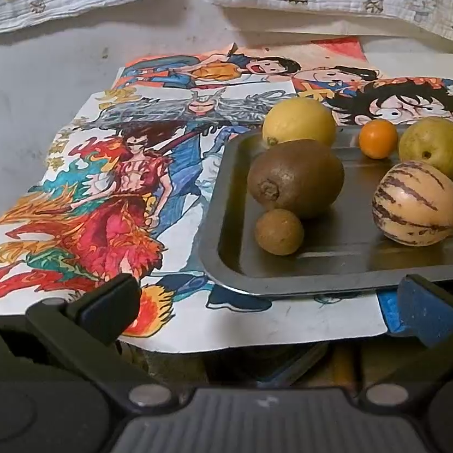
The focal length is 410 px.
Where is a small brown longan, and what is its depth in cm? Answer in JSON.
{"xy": [279, 231], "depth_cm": 22.6}
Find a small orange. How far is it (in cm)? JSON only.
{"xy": [377, 139], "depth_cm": 32.5}
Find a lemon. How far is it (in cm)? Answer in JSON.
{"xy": [298, 123], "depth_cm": 30.6}
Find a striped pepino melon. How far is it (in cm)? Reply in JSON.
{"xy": [416, 203], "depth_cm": 21.0}
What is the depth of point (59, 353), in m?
0.07
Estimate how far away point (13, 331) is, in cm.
7.3
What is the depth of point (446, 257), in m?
0.23
